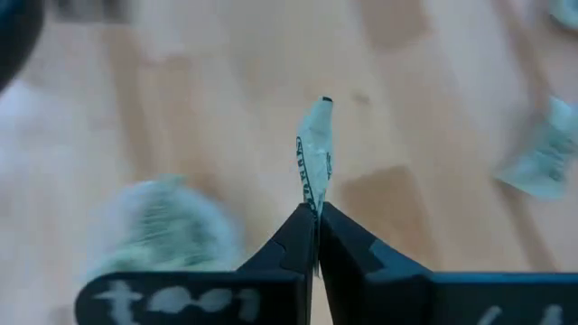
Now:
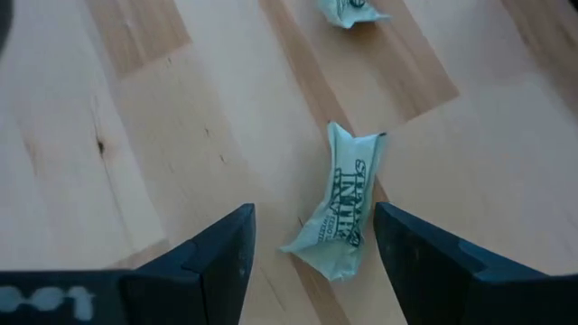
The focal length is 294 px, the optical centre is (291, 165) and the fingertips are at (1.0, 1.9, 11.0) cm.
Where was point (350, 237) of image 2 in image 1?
[553, 174]
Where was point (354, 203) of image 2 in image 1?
[564, 151]
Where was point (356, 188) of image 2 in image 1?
[568, 141]
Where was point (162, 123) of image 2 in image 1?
[407, 87]
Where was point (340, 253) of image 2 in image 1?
[547, 183]
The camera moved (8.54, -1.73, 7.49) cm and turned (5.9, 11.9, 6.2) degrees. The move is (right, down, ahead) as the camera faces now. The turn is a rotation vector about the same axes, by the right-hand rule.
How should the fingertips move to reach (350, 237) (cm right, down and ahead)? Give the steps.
In image 1: (553, 174)
Lens distortion: small
With the camera's turn undone = (553, 174) rotated by (-5.9, -11.9, -6.2) degrees = (461, 180)
Disparity in x = 461 − 350 = 111 px
Pixels from centre = 461 − 291 = 170 px
Depth = (focal length × move right − pixels from centre × move ahead) / disparity = (294 × 8.54 − 170 × 7.49) / 111 = (2510.76 − 1273.3) / 111 = 1237.46 / 111 = 11.1 cm
Right of the camera = (x − centre x) × depth / focal length = (350 − 291) × 11.1 / 294 = 2.2 cm
Down from the camera = (y − centre y) × depth / focal length = (237 − 165) × 11.1 / 294 = 2.7 cm
From the fingertips = (right, down, depth) − fingertips = (2.2, 2.7, 11.1) − (1.0, 1.9, 11.0) = (1.2, 0.8, 0.1) cm
Would the fingertips close on that exact spot? yes
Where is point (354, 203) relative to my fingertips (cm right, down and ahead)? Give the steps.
In image 1: (564, 151)
Lens distortion: small
With the camera's turn undone = (564, 151) rotated by (-5.9, -11.9, -6.2) degrees = (466, 159)
Disparity in x = 466 − 354 = 112 px
Pixels from centre = 466 − 291 = 175 px
Depth = (focal length × move right − pixels from centre × move ahead) / disparity = (294 × 8.54 − 175 × 7.49) / 112 = (2510.76 − 1310.75) / 112 = 1200.01 / 112 = 10.7 cm
Right of the camera = (x − centre x) × depth / focal length = (354 − 291) × 10.7 / 294 = 2.3 cm
Down from the camera = (y − centre y) × depth / focal length = (203 − 165) × 10.7 / 294 = 1.4 cm
From the fingertips = (right, down, depth) − fingertips = (2.3, 1.4, 10.7) − (1.0, 1.9, 11.0) = (1.3, -0.5, -0.3) cm
Would the fingertips close on that exact spot? yes
